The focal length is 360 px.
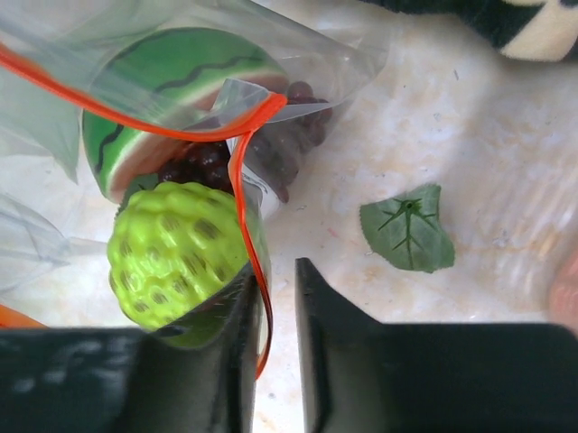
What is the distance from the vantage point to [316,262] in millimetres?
269

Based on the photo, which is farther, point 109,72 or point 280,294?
point 280,294

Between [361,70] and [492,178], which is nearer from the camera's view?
[492,178]

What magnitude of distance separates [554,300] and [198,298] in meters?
0.213

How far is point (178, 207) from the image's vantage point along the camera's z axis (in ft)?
0.515

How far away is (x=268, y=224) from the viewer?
281 mm

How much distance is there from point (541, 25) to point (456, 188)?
0.101m

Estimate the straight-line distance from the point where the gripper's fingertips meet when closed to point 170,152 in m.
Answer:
0.102

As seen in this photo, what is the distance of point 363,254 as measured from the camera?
0.259 m

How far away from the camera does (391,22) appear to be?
0.850 ft

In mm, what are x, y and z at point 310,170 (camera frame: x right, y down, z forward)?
(16, -37, 272)

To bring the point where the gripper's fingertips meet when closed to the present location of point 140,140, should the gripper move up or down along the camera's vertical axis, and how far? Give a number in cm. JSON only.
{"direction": "up", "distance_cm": 6.3}

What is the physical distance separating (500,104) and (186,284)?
0.231 m

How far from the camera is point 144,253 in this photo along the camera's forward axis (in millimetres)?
150

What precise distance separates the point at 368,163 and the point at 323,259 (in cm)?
7.8

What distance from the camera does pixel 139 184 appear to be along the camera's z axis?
0.199 metres

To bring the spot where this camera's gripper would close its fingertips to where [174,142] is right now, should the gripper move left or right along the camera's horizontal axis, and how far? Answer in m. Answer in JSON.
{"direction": "left", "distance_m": 0.060}

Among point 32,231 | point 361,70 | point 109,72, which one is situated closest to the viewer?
point 109,72

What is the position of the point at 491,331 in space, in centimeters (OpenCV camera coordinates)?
(2.0, 1.1, 3.5)

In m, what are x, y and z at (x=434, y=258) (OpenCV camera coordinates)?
(0.100, 0.027, 0.242)

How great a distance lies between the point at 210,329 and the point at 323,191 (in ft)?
0.662

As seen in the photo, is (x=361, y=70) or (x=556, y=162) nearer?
(x=556, y=162)

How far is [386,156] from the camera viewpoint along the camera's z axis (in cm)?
25.7

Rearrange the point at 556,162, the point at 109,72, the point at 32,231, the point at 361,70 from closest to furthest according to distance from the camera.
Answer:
the point at 109,72 → the point at 556,162 → the point at 361,70 → the point at 32,231

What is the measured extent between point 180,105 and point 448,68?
18.6cm

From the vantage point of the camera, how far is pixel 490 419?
30mm

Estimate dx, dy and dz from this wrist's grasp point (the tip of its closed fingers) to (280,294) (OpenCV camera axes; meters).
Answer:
(-0.003, 0.038, 0.127)
